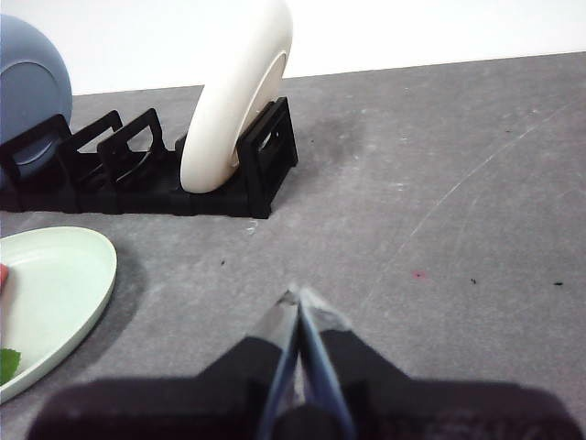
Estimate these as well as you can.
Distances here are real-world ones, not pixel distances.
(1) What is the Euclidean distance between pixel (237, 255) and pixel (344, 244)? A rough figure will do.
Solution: Approximately 9 centimeters.
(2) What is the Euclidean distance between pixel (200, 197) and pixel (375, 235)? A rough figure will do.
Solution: Approximately 18 centimeters.
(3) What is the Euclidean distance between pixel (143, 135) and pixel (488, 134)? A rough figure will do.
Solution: Approximately 45 centimeters.
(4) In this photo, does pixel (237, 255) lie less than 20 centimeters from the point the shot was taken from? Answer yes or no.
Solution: No.
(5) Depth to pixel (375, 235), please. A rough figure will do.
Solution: Approximately 35 centimeters.
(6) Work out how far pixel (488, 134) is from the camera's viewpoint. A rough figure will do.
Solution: Approximately 47 centimeters.
